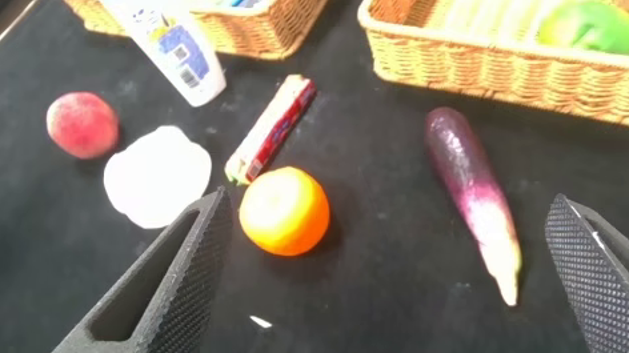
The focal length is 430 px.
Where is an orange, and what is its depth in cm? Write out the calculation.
Location: (284, 211)
Edges: (254, 181), (316, 243)
Apparent span = √((316 − 254)² + (243 − 181)²) = 88 px
Real span ≈ 7.5 cm
Distance from the camera = focal length × real span ÷ apparent span = 430 × 7.5 ÷ 88 = 36.6 cm
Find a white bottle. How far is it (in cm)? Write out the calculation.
Location: (148, 8)
Edges: (143, 49), (186, 11)
Apparent span = √((186 − 143)² + (49 − 11)²) = 57 px
Real span ≈ 5.8 cm
Distance from the camera = focal length × real span ÷ apparent span = 430 × 5.8 ÷ 57 = 43.8 cm
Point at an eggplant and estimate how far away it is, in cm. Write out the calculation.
Location: (456, 151)
Edges: (435, 109), (518, 275)
Apparent span = √((518 − 435)² + (275 − 109)²) = 186 px
Real span ≈ 15.3 cm
Distance from the camera = focal length × real span ÷ apparent span = 430 × 15.3 ÷ 186 = 35.4 cm
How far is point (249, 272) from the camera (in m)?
0.389
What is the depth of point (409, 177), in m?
0.385
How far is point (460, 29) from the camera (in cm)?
44.1
